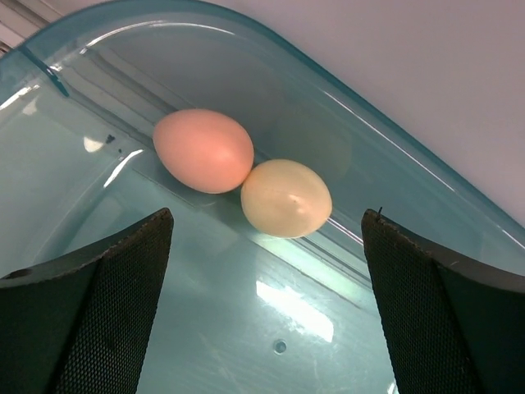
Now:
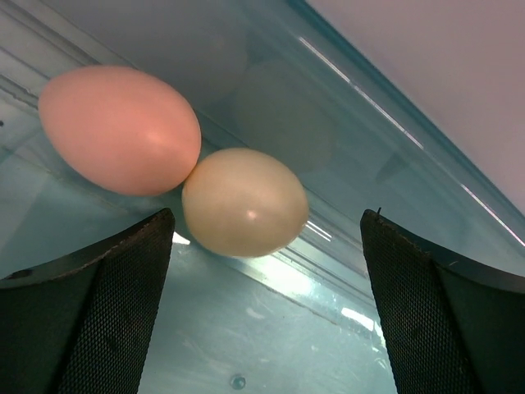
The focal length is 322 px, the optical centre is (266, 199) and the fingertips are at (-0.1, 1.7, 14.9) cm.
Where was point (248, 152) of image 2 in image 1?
[287, 161]
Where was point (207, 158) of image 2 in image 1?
[259, 165]
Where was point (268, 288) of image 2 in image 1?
[303, 273]
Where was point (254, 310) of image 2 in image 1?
[292, 289]
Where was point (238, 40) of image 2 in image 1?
[277, 89]
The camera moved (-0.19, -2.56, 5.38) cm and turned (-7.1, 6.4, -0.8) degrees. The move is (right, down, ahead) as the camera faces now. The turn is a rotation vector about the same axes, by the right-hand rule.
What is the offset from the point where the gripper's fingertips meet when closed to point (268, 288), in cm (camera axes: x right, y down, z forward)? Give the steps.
Match in image 1: (303, 273)
Lens distortion: small
Without the rotation = (303, 273) rotated by (7.1, -6.4, 0.8) degrees = (266, 232)
Disparity in y = 232 − 288 = -56 px
Pixels from centre = 232 − 199 = 33 px
Depth = (focal length × move down − pixels from centre × move ahead) / disparity = (322 × (-2.56) − 33 × 5.38) / (-56) = (-824.32 − 177.54) / (-56) = -1001.86 / (-56) = 17.9 cm
Right of the camera = (x − centre x) × depth / focal length = (268 − 266) × 17.9 / 322 = 0.1 cm
Down from the camera = (y − centre y) × depth / focal length = (288 − 199) × 17.9 / 322 = 4.9 cm
From the fingertips = (right, down, depth) − fingertips = (0.1, 4.9, 17.9) − (-0.1, 1.7, 14.9) = (0.2, 3.2, 3.0) cm
Between the fingers? no
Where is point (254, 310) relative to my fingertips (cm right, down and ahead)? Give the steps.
Match in image 1: (292, 289)
Lens distortion: small
Without the rotation = (292, 289) rotated by (7.1, -6.4, 0.8) degrees = (255, 247)
Disparity in y = 247 − 310 = -63 px
Pixels from centre = 247 − 199 = 48 px
Depth = (focal length × move down − pixels from centre × move ahead) / disparity = (322 × (-2.56) − 48 × 5.38) / (-63) = (-824.32 − 258.24) / (-63) = -1082.56 / (-63) = 17.2 cm
Right of the camera = (x − centre x) × depth / focal length = (254 − 266) × 17.2 / 322 = -0.6 cm
Down from the camera = (y − centre y) × depth / focal length = (310 − 199) × 17.2 / 322 = 5.9 cm
From the fingertips = (right, down, depth) − fingertips = (-0.6, 5.9, 17.2) − (-0.1, 1.7, 14.9) = (-0.5, 4.2, 2.3) cm
Between the fingers? no
